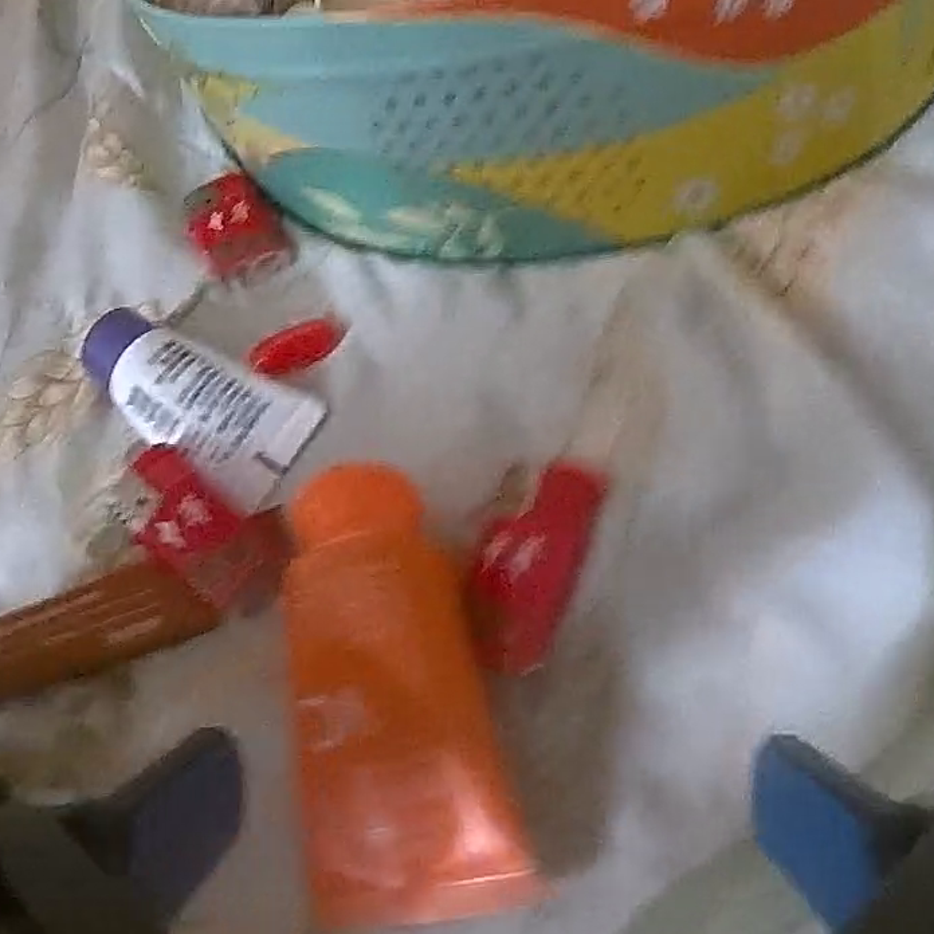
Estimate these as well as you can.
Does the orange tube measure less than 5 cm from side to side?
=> Yes
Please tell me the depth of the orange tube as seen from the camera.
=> 18.0 cm
